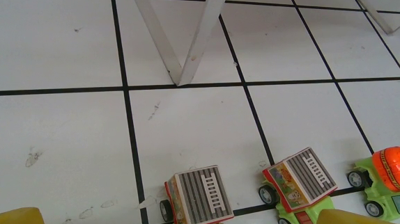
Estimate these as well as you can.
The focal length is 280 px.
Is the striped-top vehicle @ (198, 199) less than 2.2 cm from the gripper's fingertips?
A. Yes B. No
B.

